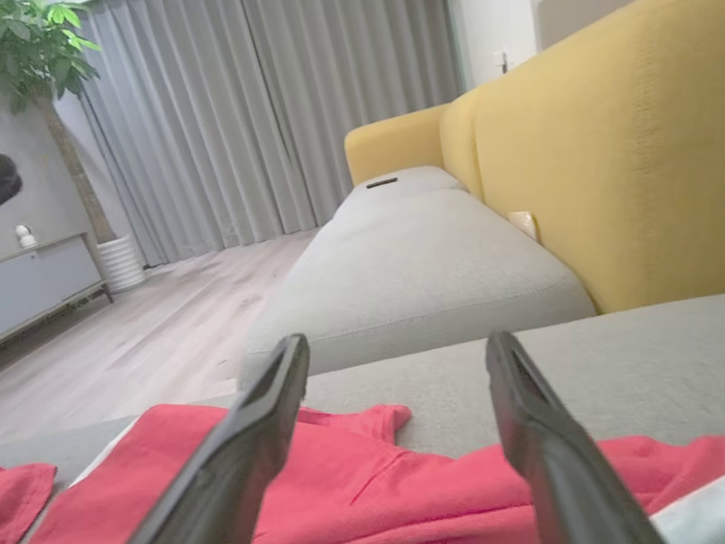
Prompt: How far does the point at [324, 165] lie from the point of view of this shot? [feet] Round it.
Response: about 12 ft

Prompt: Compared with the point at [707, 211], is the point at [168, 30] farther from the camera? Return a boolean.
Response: true

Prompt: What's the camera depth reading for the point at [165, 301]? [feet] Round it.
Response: about 9 ft

